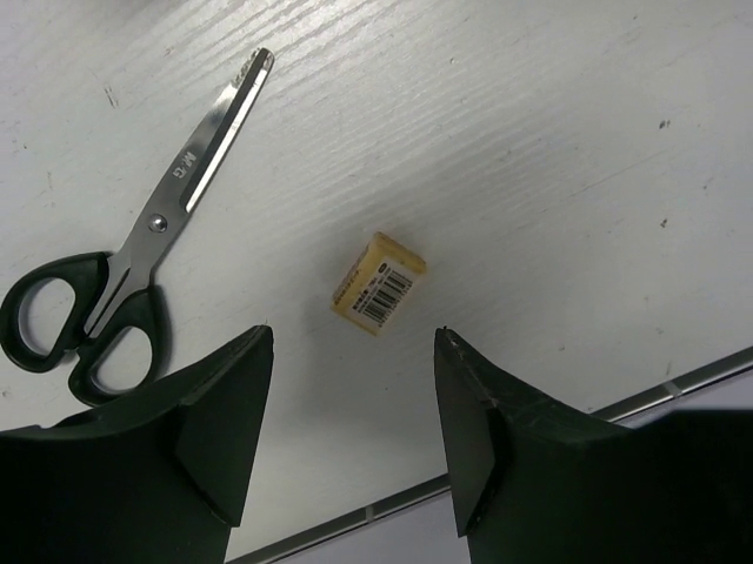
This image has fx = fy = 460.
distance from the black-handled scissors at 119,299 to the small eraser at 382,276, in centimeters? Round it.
10
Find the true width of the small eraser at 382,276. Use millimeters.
22
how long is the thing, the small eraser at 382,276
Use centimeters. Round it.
3
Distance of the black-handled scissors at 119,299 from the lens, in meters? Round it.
0.18
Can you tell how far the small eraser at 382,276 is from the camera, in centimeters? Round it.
16
